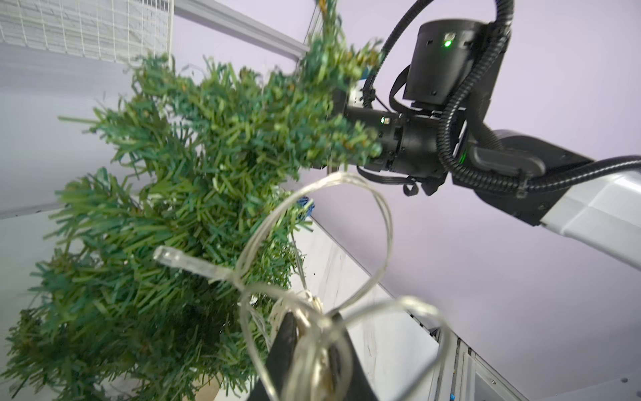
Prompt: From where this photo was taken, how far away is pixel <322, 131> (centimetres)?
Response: 9.2 cm

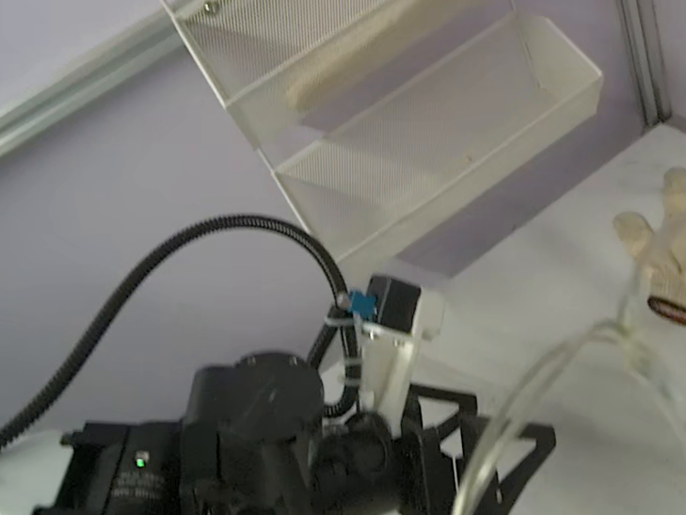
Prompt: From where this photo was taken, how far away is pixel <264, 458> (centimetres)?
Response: 33.8 cm

